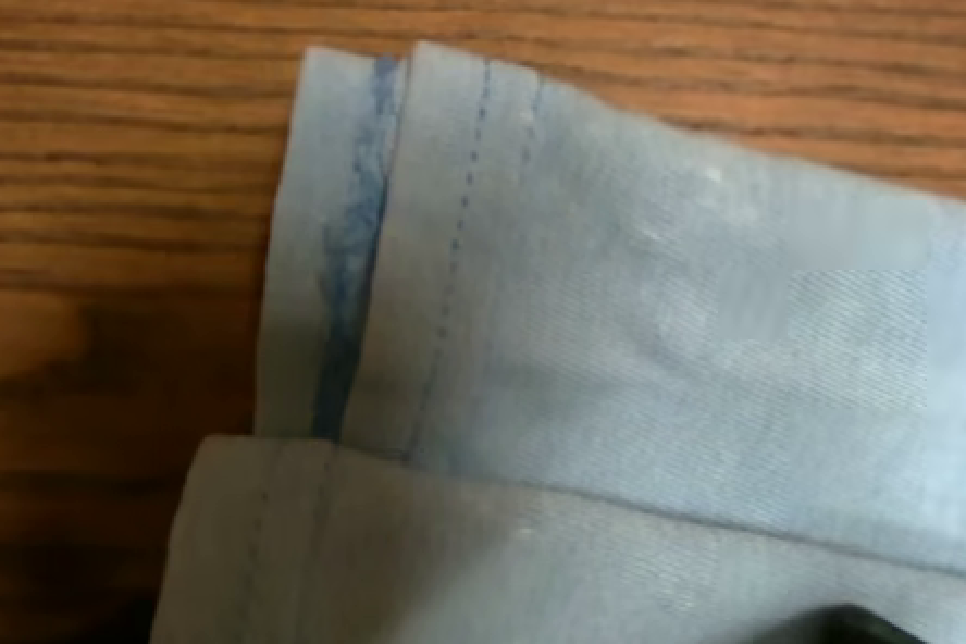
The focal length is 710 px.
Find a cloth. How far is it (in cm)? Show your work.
Position in the image: (710, 331)
Endpoints: (720, 521), (791, 160)
Apparent size = sqrt((791 - 720)^2 + (521 - 160)^2) = 368 px
True size ≈ 5.3 cm
Distance = focal length * true size / apparent size = 710 * 5.3 / 368 = 10.2 cm
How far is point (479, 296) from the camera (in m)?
0.096
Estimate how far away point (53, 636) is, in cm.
9.8
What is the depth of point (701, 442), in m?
0.100
